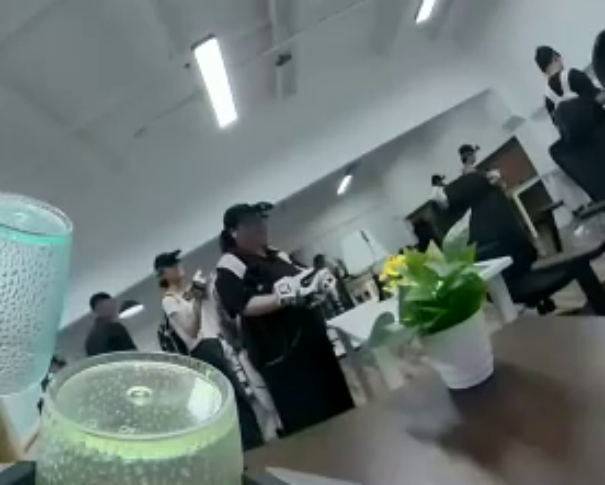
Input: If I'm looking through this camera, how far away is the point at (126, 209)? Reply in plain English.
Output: The point at (126, 209) appears at a camera distance of 421.6 cm.
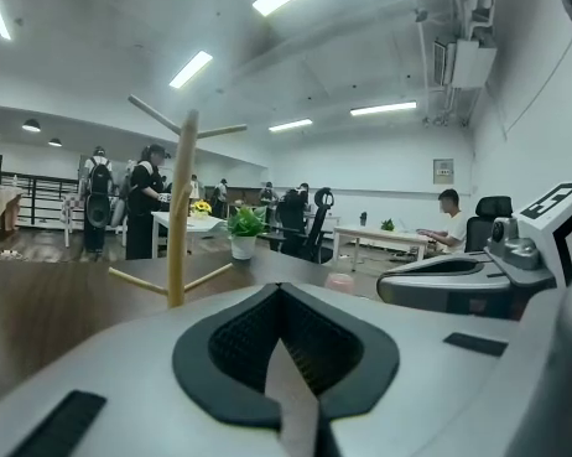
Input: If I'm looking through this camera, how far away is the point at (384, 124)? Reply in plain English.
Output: The point at (384, 124) appears at a camera distance of 405.3 cm.
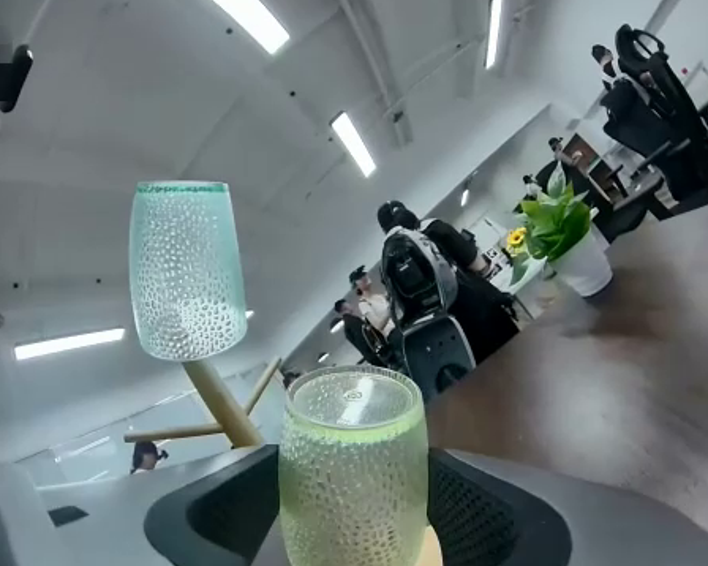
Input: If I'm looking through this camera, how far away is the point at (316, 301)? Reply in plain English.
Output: The point at (316, 301) appears at a camera distance of 479.7 cm.
